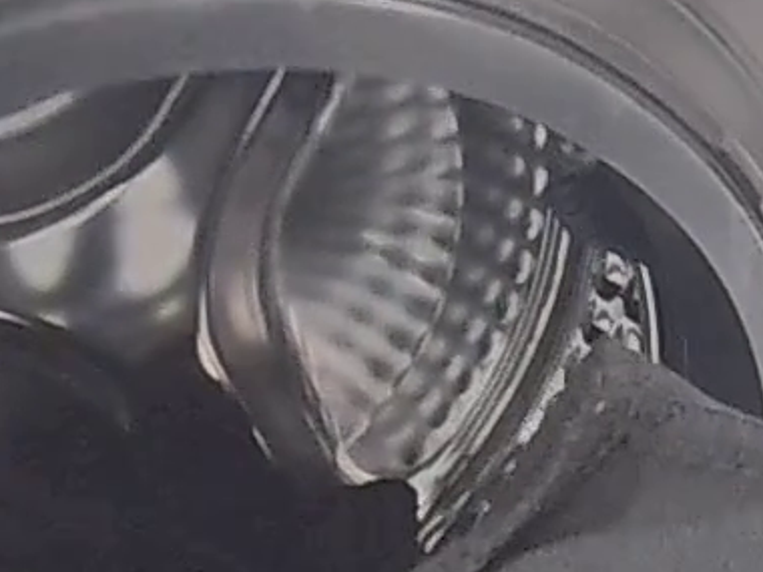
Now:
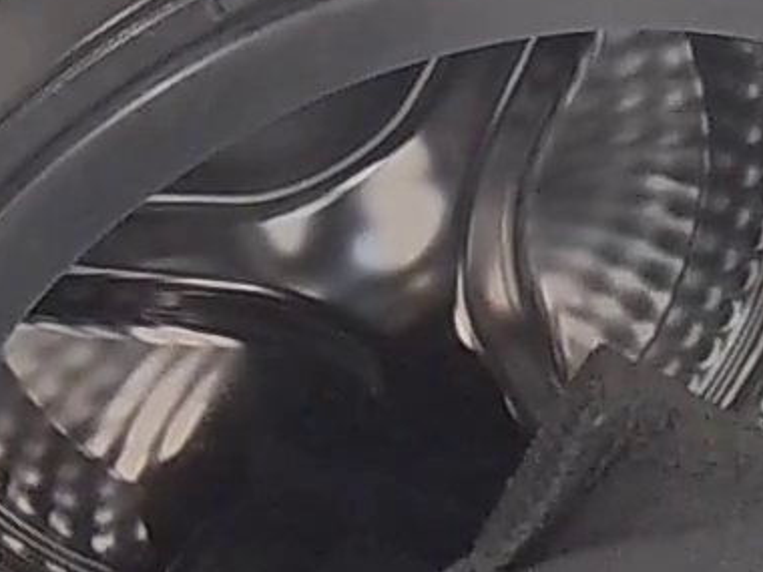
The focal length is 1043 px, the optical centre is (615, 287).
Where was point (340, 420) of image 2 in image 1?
[85, 452]
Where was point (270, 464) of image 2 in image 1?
[12, 495]
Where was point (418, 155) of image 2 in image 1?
[164, 181]
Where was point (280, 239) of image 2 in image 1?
[28, 265]
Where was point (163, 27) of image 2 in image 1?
out of view
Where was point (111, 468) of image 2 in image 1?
out of view
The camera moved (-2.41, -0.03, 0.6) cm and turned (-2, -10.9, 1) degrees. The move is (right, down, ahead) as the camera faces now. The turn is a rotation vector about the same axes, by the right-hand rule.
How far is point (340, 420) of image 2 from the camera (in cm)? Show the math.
Match in image 1: (85, 452)
Lens distortion: too large to triangulate
Depth by eye ≈ 47.9 cm
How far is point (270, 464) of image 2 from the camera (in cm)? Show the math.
Match in image 1: (12, 495)
Lens distortion: too large to triangulate
Depth by eye ≈ 47.7 cm
